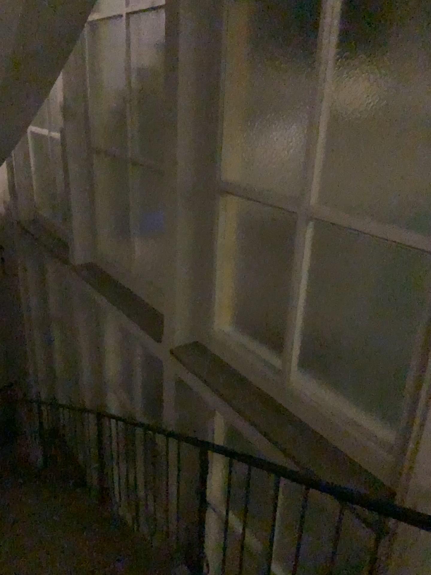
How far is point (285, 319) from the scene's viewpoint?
2.26 m

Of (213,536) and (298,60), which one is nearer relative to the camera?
(298,60)

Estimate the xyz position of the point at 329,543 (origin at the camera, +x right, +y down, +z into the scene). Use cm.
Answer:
(55, 125, 228)

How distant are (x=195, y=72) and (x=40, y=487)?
3.98 metres

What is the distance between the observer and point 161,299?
9.57ft

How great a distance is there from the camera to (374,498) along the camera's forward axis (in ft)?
5.93

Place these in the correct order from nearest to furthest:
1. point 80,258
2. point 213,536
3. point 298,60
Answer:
point 298,60 < point 213,536 < point 80,258

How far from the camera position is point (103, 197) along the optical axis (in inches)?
151

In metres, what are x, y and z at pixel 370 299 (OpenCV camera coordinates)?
(0.60, 0.07, 1.84)

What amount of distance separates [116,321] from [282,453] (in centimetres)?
237

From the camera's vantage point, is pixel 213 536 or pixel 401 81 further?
pixel 213 536

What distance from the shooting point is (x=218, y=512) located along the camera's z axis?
3062 mm

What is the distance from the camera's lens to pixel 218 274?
9.47 ft

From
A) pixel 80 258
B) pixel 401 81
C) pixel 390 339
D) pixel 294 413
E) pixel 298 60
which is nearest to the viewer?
pixel 401 81

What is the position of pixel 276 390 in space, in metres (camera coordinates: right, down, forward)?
(0.31, 0.55, 2.41)

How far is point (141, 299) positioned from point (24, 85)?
1.58 m

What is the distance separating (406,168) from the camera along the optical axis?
1.66 meters

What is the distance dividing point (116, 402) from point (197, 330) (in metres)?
1.76

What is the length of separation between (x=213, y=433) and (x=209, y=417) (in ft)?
0.34

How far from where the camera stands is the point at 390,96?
164cm

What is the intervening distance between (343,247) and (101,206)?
8.21ft

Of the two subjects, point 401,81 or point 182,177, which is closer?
point 401,81

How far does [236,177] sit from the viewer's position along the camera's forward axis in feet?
8.36
